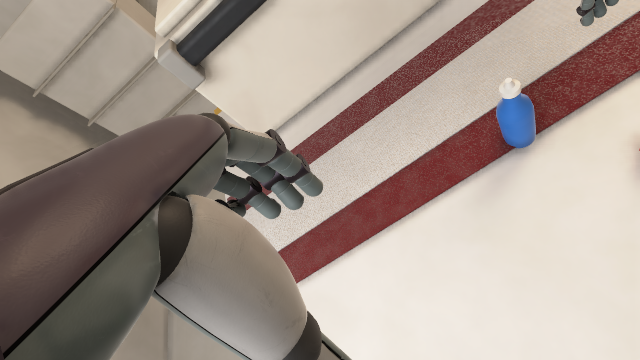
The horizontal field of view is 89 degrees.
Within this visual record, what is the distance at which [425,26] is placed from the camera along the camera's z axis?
1.089 m

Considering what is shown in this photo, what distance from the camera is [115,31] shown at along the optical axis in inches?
83.76

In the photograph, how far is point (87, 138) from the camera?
2.644 meters

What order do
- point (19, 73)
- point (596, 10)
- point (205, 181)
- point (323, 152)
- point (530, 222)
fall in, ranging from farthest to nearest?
point (19, 73)
point (323, 152)
point (530, 222)
point (596, 10)
point (205, 181)

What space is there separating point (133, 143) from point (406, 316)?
73.4 centimetres

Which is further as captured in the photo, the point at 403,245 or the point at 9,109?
the point at 9,109

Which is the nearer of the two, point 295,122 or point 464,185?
point 464,185

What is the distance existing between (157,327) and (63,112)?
1826mm

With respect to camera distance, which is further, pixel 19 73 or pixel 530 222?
pixel 19 73

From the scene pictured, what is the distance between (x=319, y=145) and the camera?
1.098 meters

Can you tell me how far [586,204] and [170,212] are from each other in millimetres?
769

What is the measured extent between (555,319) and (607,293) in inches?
3.60

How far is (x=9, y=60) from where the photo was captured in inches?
81.61

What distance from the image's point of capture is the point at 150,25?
7.481 feet

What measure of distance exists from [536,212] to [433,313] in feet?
0.960

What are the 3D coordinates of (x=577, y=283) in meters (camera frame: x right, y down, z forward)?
(0.453, 0.182, 0.579)

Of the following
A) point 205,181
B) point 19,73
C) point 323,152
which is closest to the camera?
point 205,181

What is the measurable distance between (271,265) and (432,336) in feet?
2.264

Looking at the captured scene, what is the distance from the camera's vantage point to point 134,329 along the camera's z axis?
205.7 centimetres

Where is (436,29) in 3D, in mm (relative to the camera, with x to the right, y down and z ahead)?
(373, -481, 1055)

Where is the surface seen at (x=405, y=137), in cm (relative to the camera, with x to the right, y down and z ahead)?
(23.6, -11.8, 91.2)

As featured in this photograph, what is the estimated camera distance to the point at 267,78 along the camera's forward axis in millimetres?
1114

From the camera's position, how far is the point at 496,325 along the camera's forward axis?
0.617 meters
